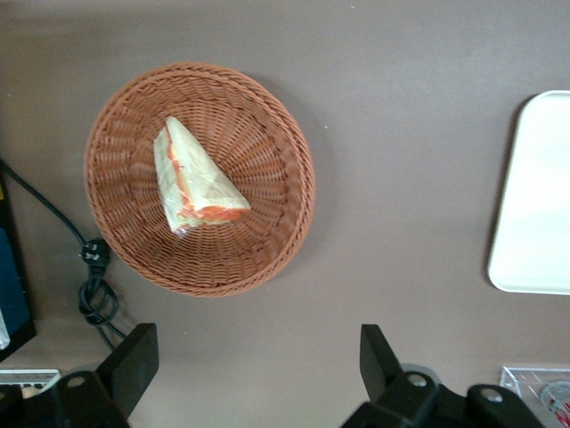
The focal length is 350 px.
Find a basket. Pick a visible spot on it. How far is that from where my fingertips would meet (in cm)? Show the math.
Where the fingertips would meet: pixel (261, 329), depth ~ 16.3 cm
Basket: pixel (285, 143), depth ~ 42.3 cm
Forward = object depth - fingertip depth = 42.3 - 16.3 = 26.0 cm
Right of the fingertips ~ 1.0 cm
Down from the fingertips ~ -14.5 cm
Total distance = sqrt(forward**2 + right**2 + down**2) = sqrt(26.0**2 + 1.0**2 + (-14.5)**2) = 29.8 cm
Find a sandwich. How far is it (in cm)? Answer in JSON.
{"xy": [197, 178], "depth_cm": 38.5}
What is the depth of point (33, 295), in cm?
55.4
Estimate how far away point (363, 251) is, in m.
0.49
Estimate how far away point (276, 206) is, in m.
0.47
